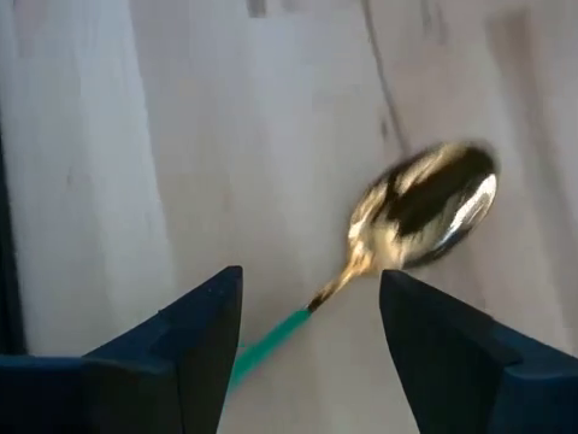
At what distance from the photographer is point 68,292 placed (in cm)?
13.0

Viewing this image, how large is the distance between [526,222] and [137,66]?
0.499ft

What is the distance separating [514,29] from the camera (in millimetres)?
150

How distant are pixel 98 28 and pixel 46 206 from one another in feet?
0.224

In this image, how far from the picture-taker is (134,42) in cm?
14.2

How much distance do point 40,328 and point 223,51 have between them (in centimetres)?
11.7

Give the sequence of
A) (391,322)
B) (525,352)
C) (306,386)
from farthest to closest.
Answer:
1. (306,386)
2. (391,322)
3. (525,352)

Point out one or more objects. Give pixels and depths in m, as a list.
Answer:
- green handle [271, 347]: 0.131 m
- gold bowl [424, 205]: 0.134 m

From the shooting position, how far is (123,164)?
0.137 m

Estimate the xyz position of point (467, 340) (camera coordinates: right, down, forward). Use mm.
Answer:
(30, 20, 65)

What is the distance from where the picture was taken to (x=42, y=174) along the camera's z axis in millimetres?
135

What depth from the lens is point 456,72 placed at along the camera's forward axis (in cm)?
14.7

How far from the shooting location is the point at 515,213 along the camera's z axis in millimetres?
142

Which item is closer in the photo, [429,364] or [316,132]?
[429,364]

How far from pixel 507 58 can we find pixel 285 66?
8.3 cm

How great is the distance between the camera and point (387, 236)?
134 millimetres

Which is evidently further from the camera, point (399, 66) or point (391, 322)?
point (399, 66)

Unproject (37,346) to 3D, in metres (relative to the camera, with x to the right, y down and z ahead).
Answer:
(-0.085, 0.044, 0.127)
